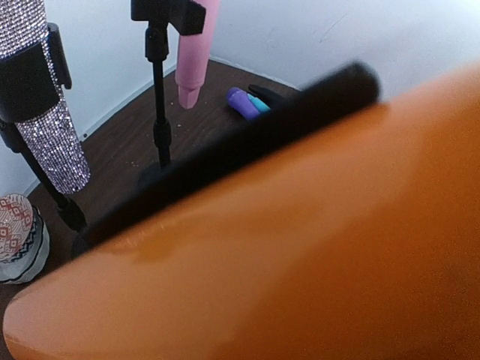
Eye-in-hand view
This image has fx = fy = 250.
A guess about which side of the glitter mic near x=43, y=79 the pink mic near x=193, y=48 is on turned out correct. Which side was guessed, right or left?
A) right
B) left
A
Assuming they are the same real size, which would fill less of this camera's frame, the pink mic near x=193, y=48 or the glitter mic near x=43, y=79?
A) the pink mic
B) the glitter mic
A
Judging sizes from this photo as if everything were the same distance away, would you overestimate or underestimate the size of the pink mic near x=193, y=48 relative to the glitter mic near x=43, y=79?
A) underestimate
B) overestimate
A
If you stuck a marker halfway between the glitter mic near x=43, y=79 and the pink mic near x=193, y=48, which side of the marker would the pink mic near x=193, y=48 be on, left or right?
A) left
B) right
B
